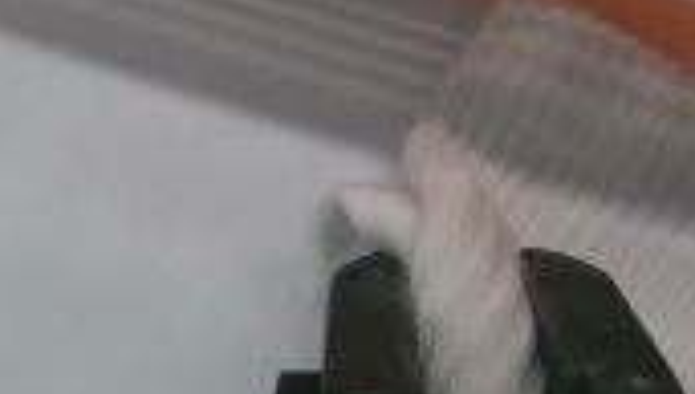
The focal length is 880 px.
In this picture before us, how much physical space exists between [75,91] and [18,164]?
0.56 inches

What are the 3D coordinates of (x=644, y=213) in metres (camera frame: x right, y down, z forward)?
(0.036, 0.002, 0.105)

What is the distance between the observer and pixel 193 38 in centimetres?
14.1

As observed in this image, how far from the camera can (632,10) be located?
0.354ft

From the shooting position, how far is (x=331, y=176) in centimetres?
13.1

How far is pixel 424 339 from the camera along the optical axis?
0.307 feet

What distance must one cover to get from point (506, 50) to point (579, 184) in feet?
0.06

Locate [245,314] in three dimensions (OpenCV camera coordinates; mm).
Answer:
(-14, 17, 125)

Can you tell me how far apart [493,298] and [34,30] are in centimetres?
9.0

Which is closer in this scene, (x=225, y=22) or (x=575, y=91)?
(x=575, y=91)

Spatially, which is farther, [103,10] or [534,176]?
[103,10]

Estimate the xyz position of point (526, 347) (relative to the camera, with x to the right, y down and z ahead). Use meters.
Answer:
(0.019, 0.016, 0.091)

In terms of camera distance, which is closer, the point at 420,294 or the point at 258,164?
the point at 420,294

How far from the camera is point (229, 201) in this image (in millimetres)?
131

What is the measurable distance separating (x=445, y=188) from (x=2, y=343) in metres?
0.07

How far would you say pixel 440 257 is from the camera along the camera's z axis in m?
0.10

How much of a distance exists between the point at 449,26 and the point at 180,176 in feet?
0.15

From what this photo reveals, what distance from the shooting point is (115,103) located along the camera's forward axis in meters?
0.14

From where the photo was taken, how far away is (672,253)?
0.336 feet

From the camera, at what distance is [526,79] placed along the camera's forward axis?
0.362 feet
